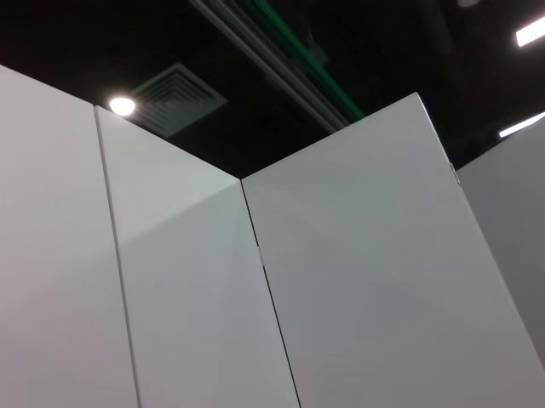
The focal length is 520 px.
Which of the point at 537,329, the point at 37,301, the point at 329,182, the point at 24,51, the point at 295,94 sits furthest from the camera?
the point at 295,94

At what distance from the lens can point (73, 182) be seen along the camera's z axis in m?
0.657

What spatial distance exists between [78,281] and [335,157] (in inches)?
23.17

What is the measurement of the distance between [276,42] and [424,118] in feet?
8.419

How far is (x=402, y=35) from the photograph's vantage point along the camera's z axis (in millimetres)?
3972

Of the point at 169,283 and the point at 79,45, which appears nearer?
the point at 169,283

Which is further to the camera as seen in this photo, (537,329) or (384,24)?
(384,24)

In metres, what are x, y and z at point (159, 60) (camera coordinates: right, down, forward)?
(-0.615, -0.838, 2.994)

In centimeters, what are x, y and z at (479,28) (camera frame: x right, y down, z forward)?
(170.4, -142.8, 419.4)

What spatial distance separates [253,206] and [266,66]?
234.0 cm

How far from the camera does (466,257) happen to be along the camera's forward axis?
0.850 m

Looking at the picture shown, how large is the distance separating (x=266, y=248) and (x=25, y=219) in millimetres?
532

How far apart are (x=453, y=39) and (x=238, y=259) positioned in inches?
152.84

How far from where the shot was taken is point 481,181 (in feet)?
5.209

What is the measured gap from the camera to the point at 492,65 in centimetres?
456.9

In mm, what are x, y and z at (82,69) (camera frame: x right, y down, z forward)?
(-997, -743, 2826)

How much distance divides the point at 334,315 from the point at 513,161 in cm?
87.2

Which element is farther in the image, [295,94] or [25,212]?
[295,94]

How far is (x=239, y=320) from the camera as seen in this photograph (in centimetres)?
85.3

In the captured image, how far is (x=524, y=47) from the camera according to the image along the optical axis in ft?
14.902

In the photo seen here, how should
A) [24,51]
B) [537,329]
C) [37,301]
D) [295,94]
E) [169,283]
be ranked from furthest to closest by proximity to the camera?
[295,94] > [24,51] > [537,329] > [169,283] > [37,301]

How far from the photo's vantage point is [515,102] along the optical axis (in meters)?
5.080

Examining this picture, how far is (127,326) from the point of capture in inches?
24.68
